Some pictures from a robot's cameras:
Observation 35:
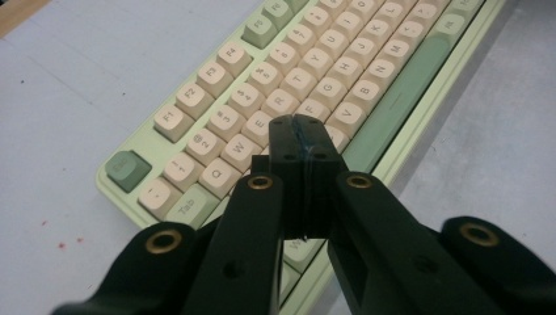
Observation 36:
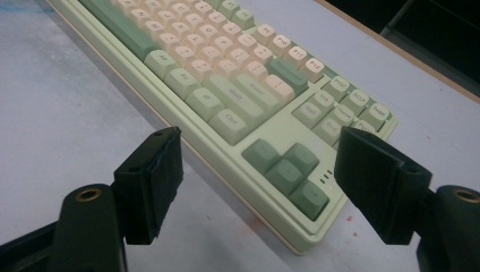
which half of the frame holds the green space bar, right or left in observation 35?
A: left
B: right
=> B
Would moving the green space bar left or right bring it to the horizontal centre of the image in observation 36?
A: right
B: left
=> A
